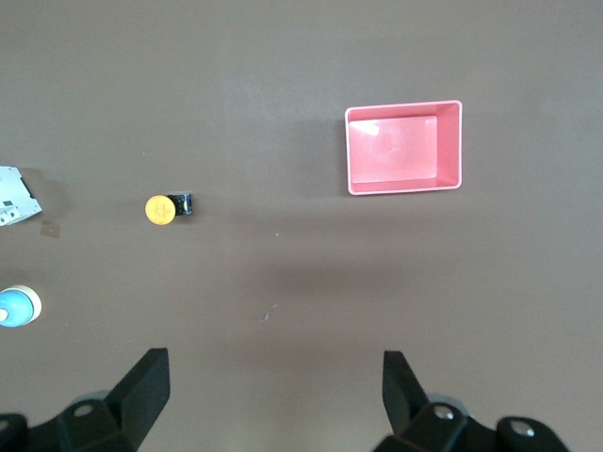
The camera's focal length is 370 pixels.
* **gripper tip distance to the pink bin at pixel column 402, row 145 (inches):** 17
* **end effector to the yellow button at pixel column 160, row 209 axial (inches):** 12
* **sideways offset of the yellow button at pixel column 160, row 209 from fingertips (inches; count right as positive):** -7
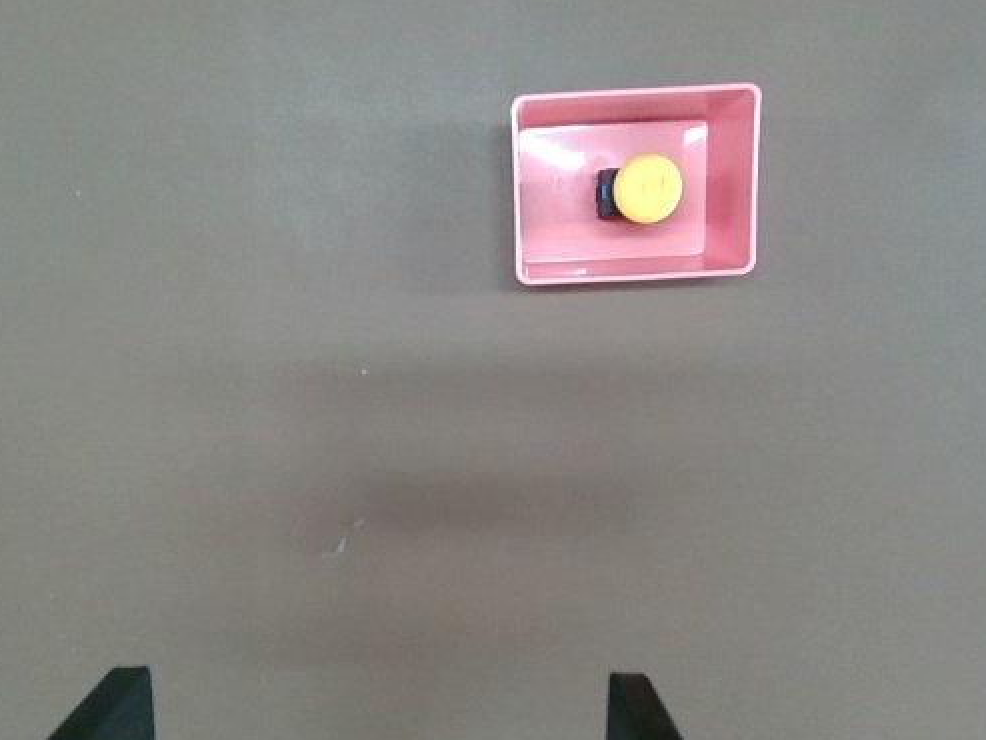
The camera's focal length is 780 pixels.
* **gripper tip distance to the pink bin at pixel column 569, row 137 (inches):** 17
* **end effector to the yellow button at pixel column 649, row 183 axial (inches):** 12
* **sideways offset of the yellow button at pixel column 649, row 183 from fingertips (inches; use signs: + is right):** +5
